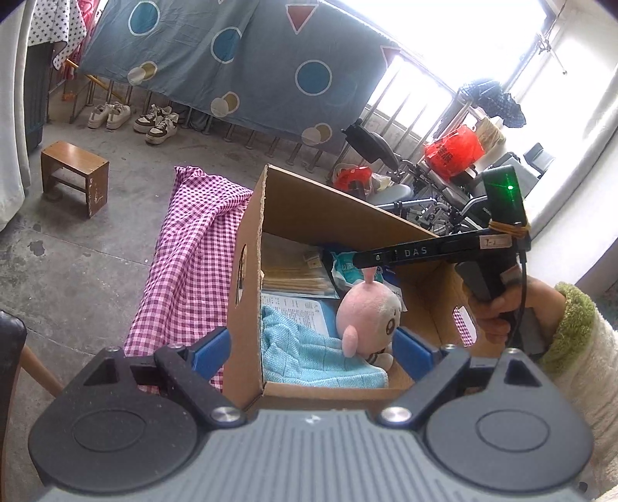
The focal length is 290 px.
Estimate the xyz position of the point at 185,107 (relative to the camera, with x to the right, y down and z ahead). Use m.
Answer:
(-0.765, -0.951, 1.475)

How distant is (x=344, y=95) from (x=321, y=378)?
169.4 cm

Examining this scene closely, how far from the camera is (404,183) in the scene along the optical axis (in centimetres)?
161.7

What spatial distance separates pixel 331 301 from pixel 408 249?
140 millimetres

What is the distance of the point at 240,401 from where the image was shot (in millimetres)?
180

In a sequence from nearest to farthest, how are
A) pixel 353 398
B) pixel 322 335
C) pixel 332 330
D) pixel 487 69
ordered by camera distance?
1. pixel 353 398
2. pixel 322 335
3. pixel 332 330
4. pixel 487 69

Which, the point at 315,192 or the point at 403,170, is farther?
the point at 403,170

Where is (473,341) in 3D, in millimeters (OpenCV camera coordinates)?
(271, 132, 412)

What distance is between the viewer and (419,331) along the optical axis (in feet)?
1.505

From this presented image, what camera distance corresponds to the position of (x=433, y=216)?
4.093ft

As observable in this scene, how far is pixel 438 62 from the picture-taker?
1493mm

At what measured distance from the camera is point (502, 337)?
25.5cm

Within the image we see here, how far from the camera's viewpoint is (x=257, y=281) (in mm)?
217

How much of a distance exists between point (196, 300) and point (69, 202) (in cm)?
97.5

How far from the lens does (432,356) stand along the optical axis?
0.095m

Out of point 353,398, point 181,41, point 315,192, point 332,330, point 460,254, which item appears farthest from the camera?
point 181,41

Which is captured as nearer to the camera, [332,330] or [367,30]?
[332,330]

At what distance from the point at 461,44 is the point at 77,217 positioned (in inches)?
96.52

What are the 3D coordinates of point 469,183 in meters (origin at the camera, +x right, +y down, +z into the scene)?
(1.010, -0.498, 1.585)

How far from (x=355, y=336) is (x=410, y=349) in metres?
0.205

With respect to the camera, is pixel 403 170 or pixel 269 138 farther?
pixel 269 138

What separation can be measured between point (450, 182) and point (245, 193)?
4.363ft

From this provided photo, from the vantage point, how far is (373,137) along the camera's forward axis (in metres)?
1.269
